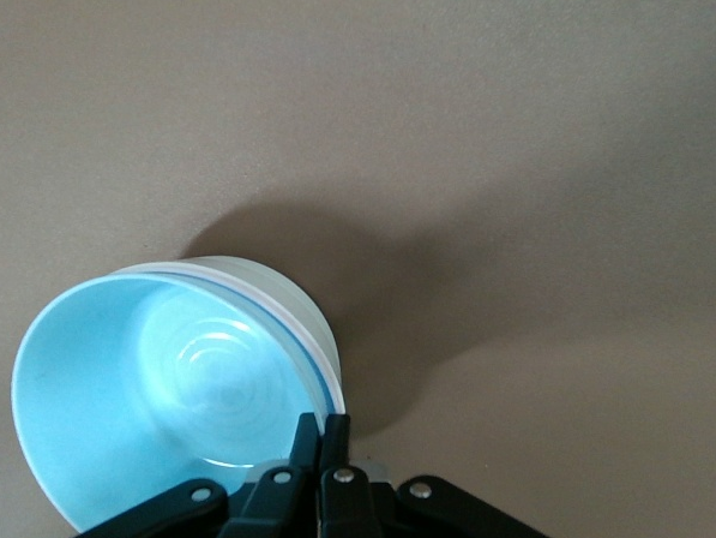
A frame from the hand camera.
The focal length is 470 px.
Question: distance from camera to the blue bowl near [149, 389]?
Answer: ~20.2 cm

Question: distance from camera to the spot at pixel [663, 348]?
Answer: ~18.5 cm

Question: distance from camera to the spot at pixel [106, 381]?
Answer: ~18.9 cm

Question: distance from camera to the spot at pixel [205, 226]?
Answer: ~20.1 cm

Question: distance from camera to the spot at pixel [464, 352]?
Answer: ~20.1 cm

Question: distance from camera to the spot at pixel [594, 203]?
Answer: ~17.4 cm

